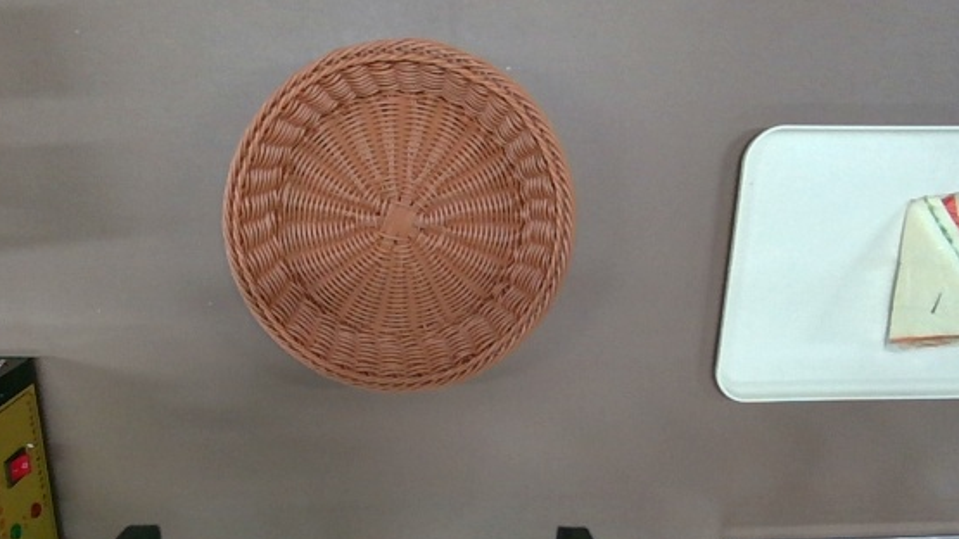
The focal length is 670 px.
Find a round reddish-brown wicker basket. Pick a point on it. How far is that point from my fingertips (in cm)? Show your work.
Where the fingertips would meet: pixel (364, 538), depth ≈ 16.3 cm
Round reddish-brown wicker basket: pixel (400, 215), depth ≈ 59.5 cm
Forward = object depth − fingertip depth = 59.5 − 16.3 = 43.2 cm
Right of the fingertips ≈ -0.1 cm
Down from the fingertips ≈ -14.8 cm
Total distance = √(forward² + right² + down²) = √(43.2² + (-0.1)² + (-14.8)²) = 45.7 cm
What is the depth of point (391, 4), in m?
0.564
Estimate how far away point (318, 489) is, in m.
0.685
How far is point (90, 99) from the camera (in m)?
0.576
